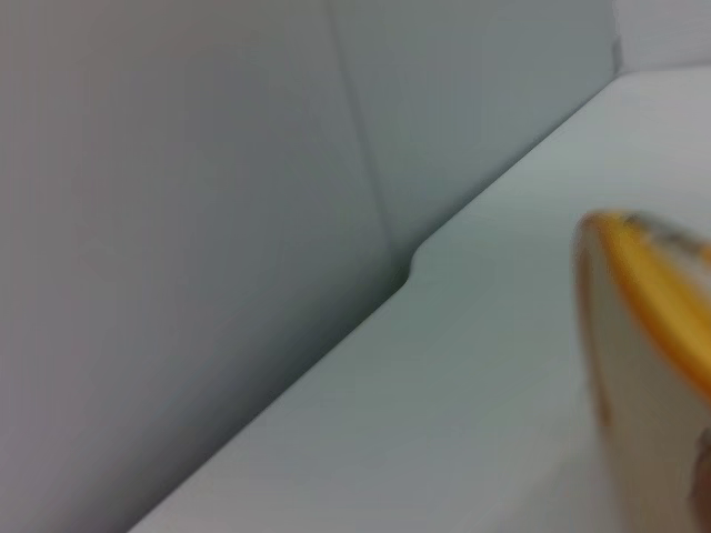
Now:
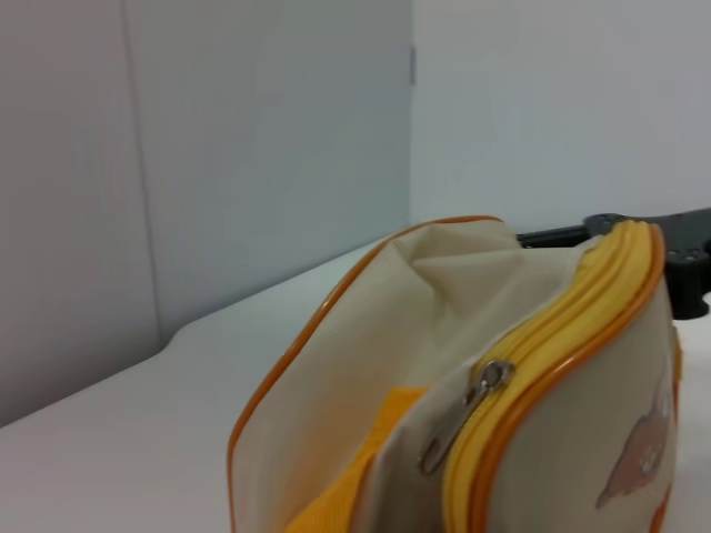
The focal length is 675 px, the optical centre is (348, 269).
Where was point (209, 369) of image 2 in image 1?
[466, 291]
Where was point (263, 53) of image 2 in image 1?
out of view
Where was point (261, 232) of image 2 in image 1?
[470, 128]
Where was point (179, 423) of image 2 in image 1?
[463, 357]
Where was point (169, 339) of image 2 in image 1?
[406, 261]
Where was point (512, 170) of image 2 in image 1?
out of view
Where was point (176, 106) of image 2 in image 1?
[368, 17]
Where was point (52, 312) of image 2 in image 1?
[305, 261]
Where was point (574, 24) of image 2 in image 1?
out of view
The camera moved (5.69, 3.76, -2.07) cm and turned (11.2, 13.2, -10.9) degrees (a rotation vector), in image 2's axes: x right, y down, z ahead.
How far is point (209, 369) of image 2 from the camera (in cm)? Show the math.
Same point in image 1: (466, 291)
Lens distortion: small
With the camera's turn undone = (466, 291) rotated by (-11.2, -13.2, 10.9) degrees = (292, 432)
Disparity in x = 292 - 209 = 83 px
Pixels from centre = 292 - 348 = -56 px
Depth = (focal length * move right - pixels from centre * move ahead) / disparity = (675 * 5.69 - (-56) * (-2.07)) / 83 = (3840.75 - 115.92) / 83 = 3724.83 / 83 = 44.9 cm
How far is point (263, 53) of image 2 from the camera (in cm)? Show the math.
Same point in image 1: out of view, so can't triangulate
Estimated depth ≈ 58.8 cm
